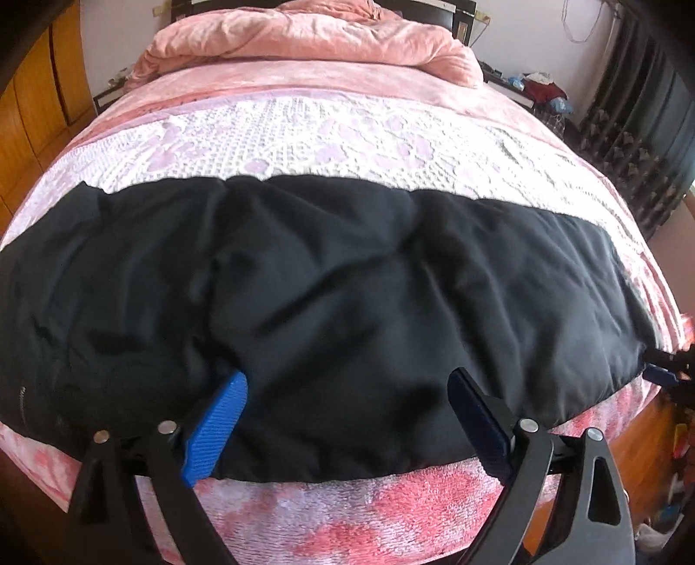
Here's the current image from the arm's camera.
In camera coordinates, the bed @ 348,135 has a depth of 0.291 m.
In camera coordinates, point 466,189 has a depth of 0.264 m.
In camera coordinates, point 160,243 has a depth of 0.135 m.
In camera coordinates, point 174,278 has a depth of 0.126 m.
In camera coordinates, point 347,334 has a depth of 0.125 m.
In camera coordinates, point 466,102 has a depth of 0.494 m.
